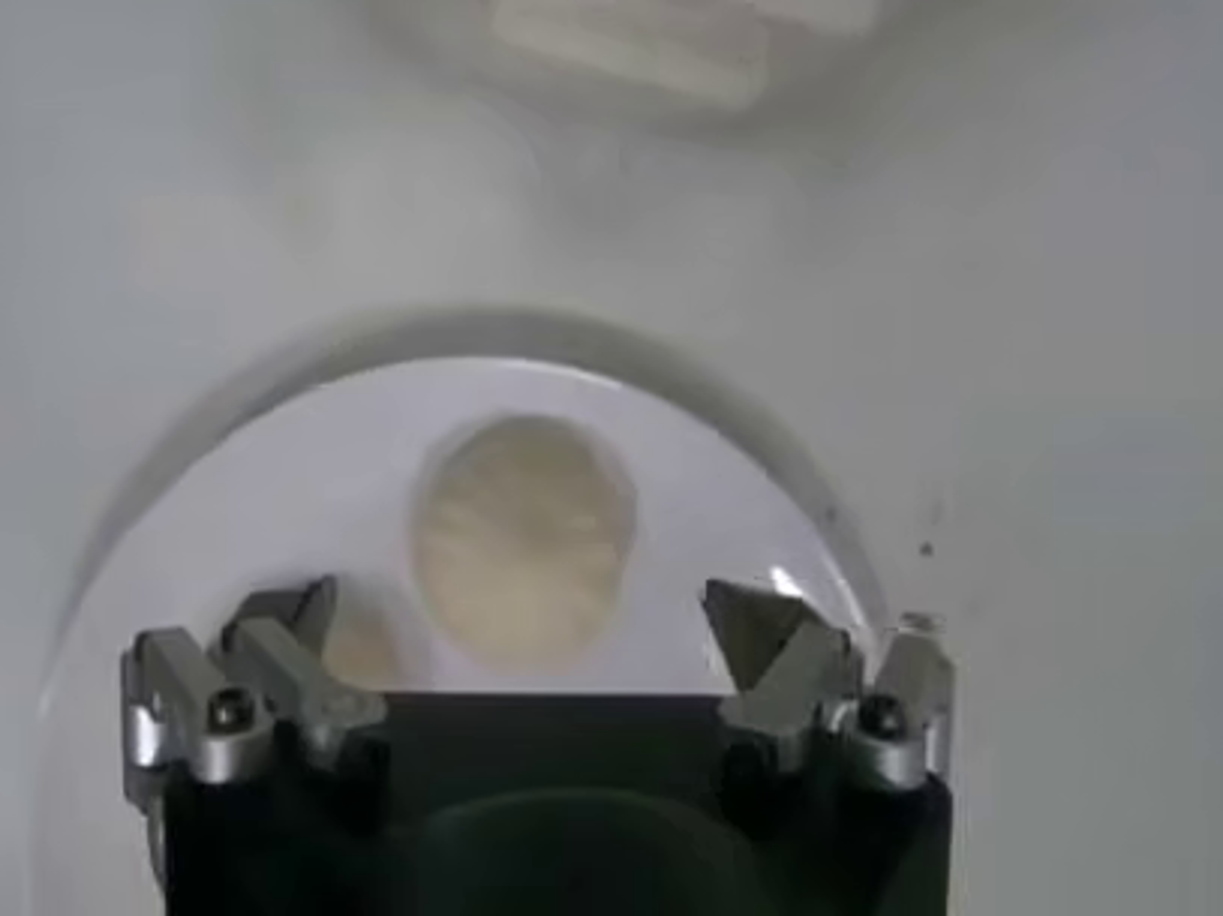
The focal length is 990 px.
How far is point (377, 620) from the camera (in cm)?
36.8
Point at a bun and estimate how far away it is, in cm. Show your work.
Pixel: (527, 536)
Edges: (488, 663), (550, 418)
Size in pixels = sqrt((550 - 488)^2 + (663 - 418)^2) = 253 px
Real size: about 9.6 cm
Distance = focal length * real size / size in pixels = 990 * 9.6 / 253 = 37.6 cm
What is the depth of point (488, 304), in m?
0.392
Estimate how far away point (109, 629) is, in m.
0.352
